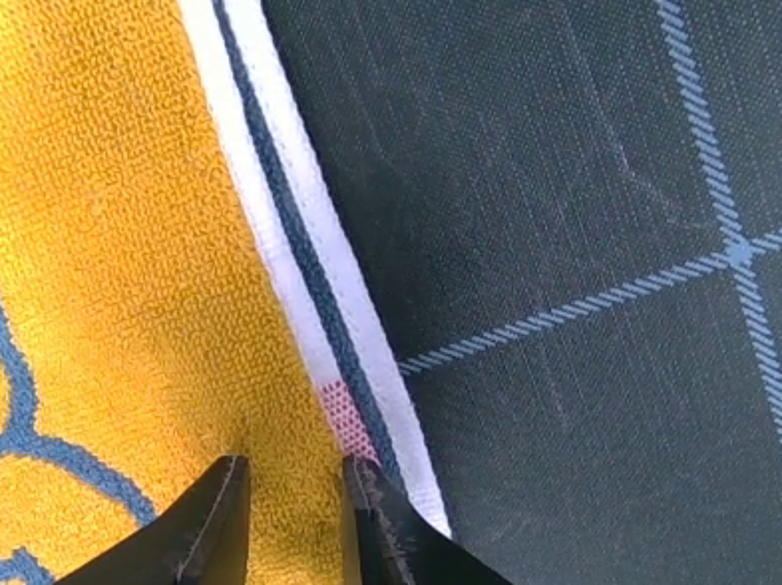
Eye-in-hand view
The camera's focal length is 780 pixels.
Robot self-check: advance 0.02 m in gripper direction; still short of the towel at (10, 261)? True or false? True
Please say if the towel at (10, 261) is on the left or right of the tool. left
